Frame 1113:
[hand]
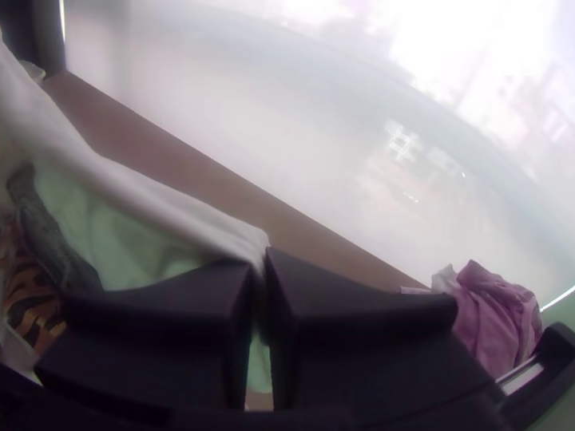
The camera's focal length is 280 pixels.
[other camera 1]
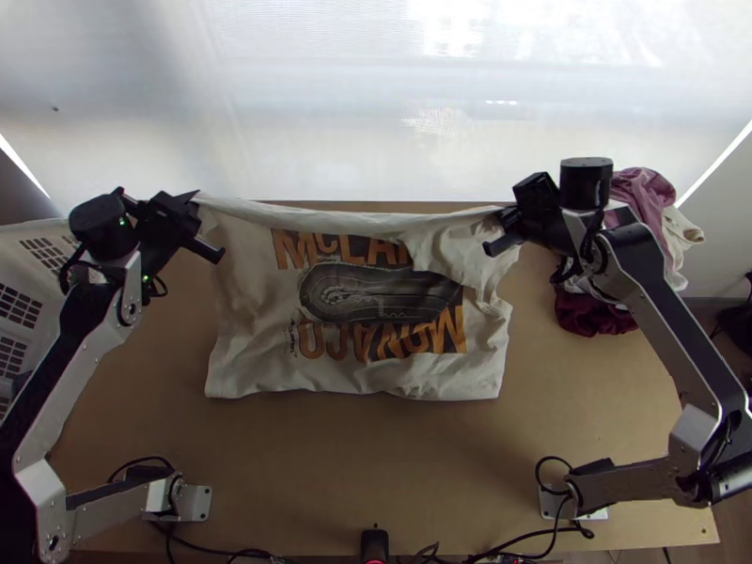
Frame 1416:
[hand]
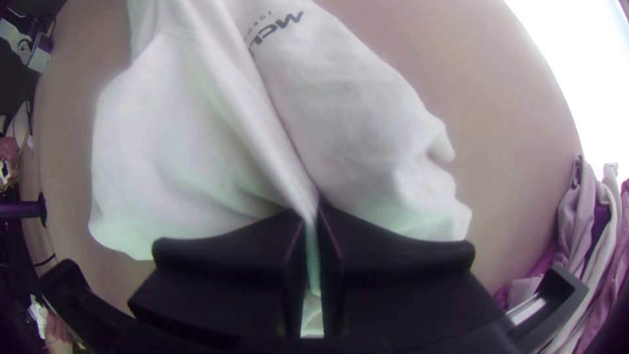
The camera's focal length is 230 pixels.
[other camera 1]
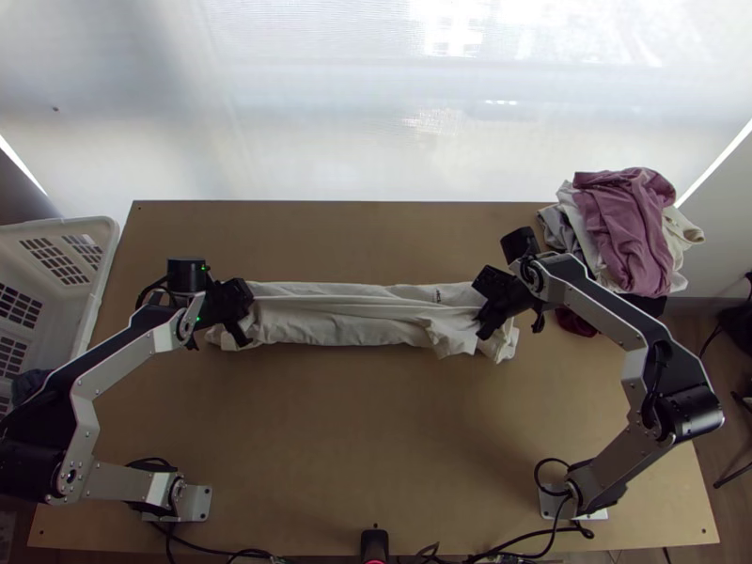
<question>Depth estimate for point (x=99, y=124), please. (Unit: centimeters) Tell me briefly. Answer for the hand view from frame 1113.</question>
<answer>The depth of point (x=99, y=124) is 45 centimeters.</answer>
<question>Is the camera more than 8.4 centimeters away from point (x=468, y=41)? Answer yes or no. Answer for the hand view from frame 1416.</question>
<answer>Yes.</answer>
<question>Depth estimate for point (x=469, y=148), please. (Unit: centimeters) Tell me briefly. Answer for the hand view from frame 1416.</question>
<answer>In camera coordinates, point (x=469, y=148) has a depth of 14 centimeters.</answer>
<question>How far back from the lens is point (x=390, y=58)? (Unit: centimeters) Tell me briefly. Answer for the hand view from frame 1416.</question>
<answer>Point (x=390, y=58) lies at roughly 14 centimeters from the camera.</answer>
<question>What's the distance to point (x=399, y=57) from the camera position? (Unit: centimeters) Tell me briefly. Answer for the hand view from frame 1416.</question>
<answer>The photo places point (x=399, y=57) at a depth of 14 centimeters.</answer>
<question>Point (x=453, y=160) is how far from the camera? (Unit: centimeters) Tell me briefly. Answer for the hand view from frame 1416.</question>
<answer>Point (x=453, y=160) sits 14 centimeters from the camera.</answer>
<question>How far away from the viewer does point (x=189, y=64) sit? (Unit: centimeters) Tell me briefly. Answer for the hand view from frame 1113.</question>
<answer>The camera sees point (x=189, y=64) at a depth of 51 centimeters.</answer>
